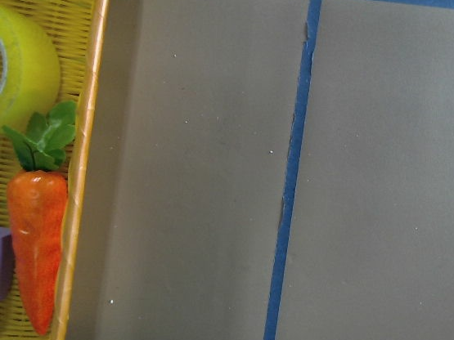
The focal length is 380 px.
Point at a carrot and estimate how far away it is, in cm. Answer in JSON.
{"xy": [37, 190], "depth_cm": 29.1}
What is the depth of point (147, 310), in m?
0.333
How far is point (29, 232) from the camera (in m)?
0.295
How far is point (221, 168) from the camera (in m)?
0.325
